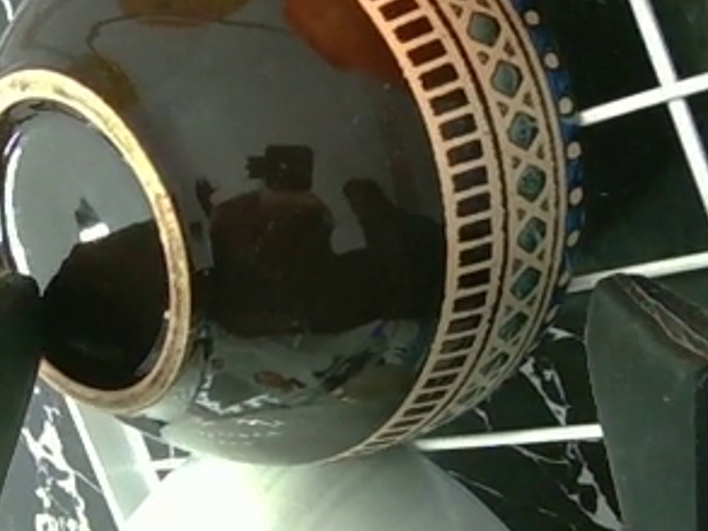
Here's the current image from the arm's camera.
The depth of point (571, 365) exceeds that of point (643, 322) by 9.8 cm.
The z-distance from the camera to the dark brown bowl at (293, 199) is 13.1 cm.
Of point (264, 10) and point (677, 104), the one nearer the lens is point (264, 10).
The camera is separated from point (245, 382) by 14.2 cm.
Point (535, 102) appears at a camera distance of 14.7 cm.
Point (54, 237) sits 14.6 cm from the camera.
